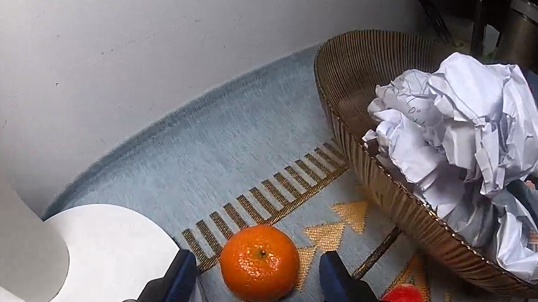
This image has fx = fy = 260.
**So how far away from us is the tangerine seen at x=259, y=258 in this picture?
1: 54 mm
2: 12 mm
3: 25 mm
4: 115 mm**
4

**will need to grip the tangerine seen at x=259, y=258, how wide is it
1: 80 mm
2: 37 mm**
2

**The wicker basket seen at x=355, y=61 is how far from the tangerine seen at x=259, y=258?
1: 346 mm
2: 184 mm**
2

